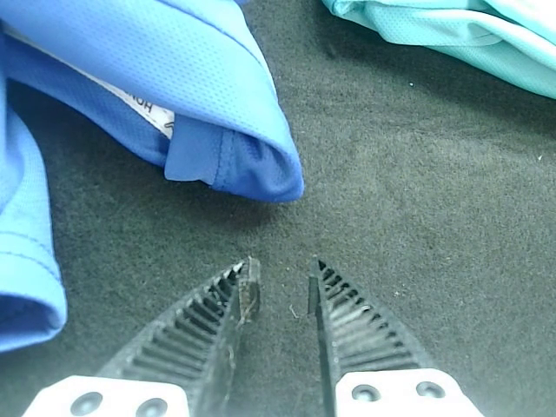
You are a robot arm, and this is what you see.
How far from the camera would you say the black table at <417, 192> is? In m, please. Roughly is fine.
0.16 m.
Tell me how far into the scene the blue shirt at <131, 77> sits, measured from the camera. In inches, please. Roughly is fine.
4 in.
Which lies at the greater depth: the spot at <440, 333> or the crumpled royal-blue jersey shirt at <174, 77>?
The spot at <440, 333>.
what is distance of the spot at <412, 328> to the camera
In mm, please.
147 mm.
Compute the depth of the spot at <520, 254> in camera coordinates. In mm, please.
165 mm.
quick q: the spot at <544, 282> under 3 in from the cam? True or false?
False.
